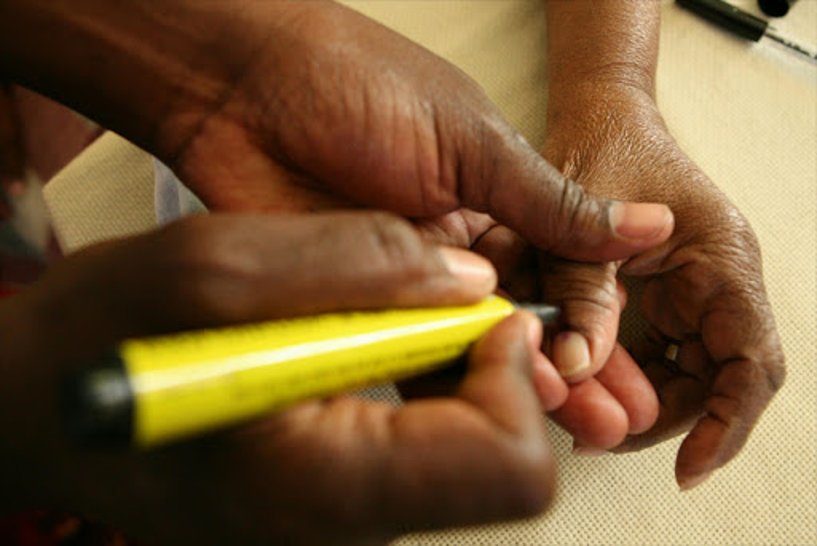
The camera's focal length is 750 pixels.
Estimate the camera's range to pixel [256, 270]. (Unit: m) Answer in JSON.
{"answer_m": 0.187}

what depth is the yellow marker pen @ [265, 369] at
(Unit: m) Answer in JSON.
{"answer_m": 0.175}

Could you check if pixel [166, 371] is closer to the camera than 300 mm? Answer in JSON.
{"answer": true}

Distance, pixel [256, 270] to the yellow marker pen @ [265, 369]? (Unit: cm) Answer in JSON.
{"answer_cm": 2.6}

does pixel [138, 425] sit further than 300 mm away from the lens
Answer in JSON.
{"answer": false}

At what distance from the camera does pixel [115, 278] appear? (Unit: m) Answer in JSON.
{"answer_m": 0.185}

